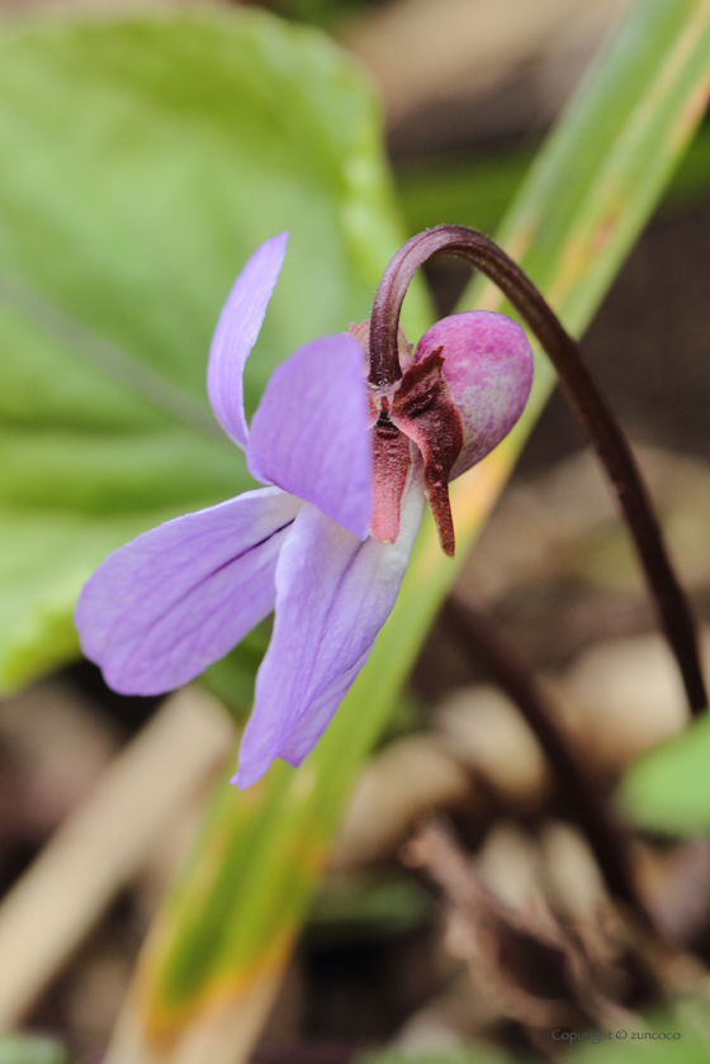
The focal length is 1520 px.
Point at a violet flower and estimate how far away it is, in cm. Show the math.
Position in the image: (303, 514)
Endpoints: (155, 693), (467, 313)
Apparent span = sqrt((467 - 155)**2 + (693 - 313)**2) = 492 px
Physical span ~ 2.0 cm
Depth = focal length * physical span / apparent span = 1520 * 2.0 / 492 = 6.2 cm
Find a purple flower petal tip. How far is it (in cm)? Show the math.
Position in the image: (184, 592)
Endpoints: (98, 663), (298, 500)
Apparent span = sqrt((298 - 98)**2 + (663 - 500)**2) = 258 px
Physical span ~ 1.1 cm
Depth = focal length * physical span / apparent span = 1520 * 1.1 / 258 = 6.5 cm
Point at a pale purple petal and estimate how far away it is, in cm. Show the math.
Position in the image: (321, 630)
Endpoints: (250, 784), (417, 478)
Apparent span = sqrt((417 - 250)**2 + (784 - 478)**2) = 349 px
Physical span ~ 1.4 cm
Depth = focal length * physical span / apparent span = 1520 * 1.4 / 349 = 6.1 cm
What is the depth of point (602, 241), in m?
0.08
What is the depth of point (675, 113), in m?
0.08
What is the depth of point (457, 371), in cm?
6.3
